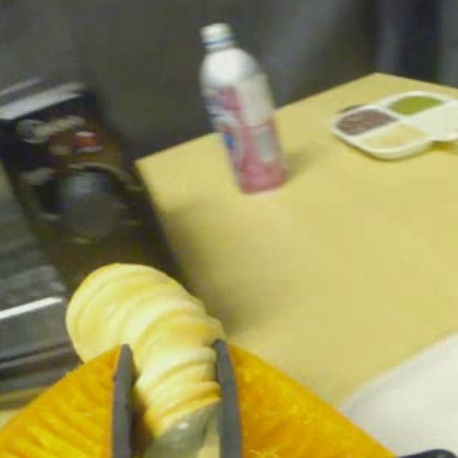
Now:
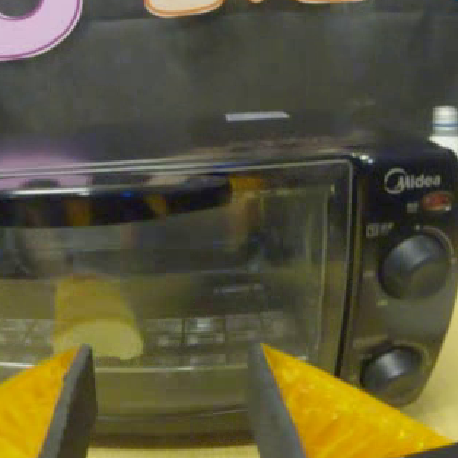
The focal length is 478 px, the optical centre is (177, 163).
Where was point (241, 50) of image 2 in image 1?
[50, 21]
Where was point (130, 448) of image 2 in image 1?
out of view
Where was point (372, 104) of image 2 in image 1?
[187, 38]
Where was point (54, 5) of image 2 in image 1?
out of view
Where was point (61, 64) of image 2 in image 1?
out of view
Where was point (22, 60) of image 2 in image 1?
out of view
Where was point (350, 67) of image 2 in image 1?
[154, 10]
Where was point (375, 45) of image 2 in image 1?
out of view
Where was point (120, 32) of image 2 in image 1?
out of view
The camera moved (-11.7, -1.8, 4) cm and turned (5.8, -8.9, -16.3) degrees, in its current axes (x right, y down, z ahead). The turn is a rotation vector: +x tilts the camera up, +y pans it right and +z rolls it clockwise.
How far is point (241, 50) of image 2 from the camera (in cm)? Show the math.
In image 1: (50, 21)
Lens distortion: too large to triangulate
Depth ≈ 66.3 cm
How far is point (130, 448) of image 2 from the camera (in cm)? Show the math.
In image 1: out of view, so can't triangulate
Depth ≈ 25.3 cm
